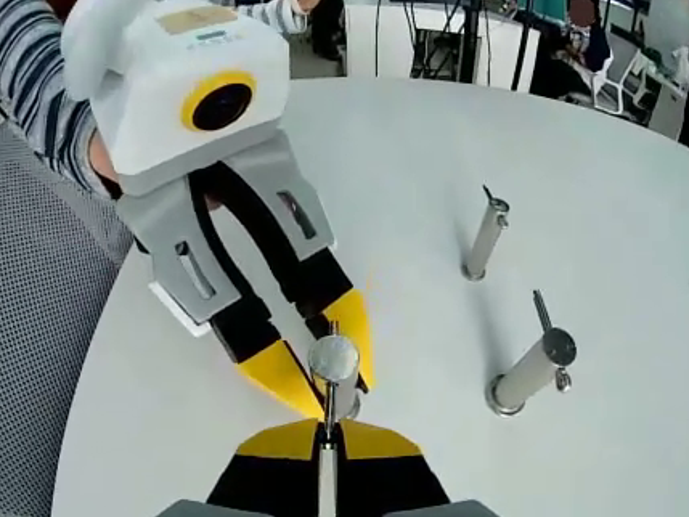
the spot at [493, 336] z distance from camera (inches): 7.9
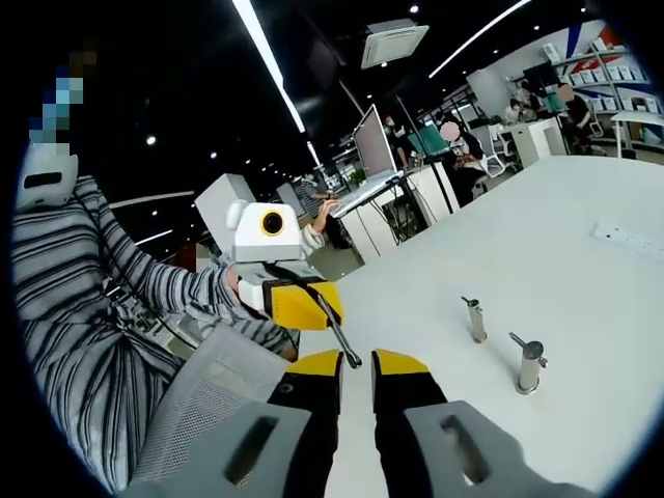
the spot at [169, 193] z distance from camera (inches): 122.8
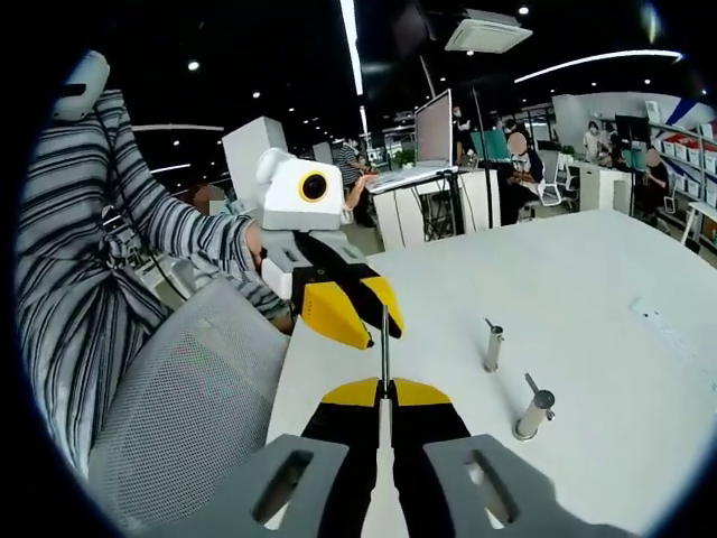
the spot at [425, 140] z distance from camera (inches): 29.6
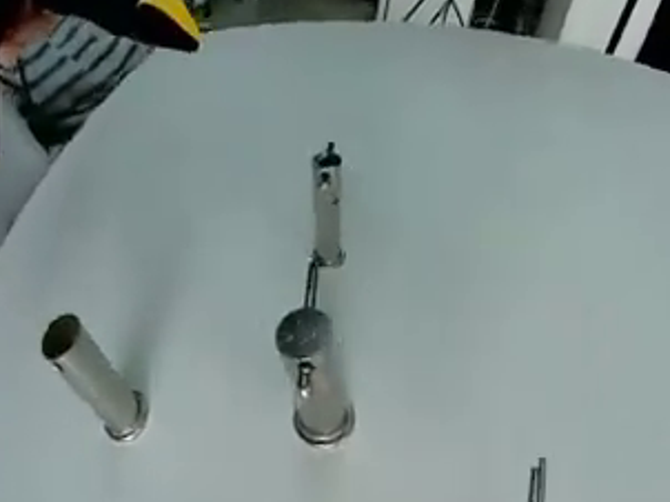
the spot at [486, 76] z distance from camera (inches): 17.3
